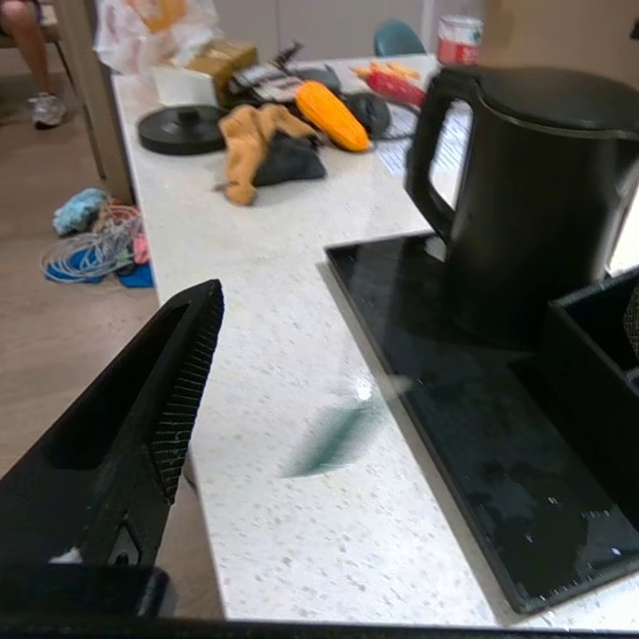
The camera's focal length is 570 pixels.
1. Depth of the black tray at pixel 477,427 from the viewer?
43.1 centimeters
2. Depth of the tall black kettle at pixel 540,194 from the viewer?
42.0 centimeters
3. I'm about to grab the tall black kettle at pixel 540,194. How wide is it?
21.0 centimeters
